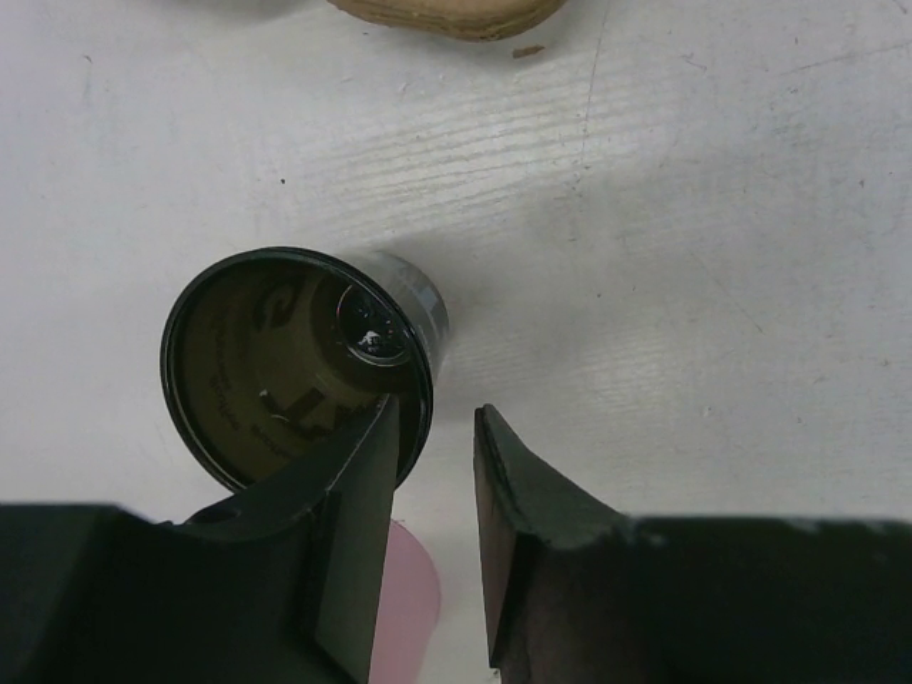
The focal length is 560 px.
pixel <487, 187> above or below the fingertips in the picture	above
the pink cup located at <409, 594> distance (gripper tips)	0.165 m
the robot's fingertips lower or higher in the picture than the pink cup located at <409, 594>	higher
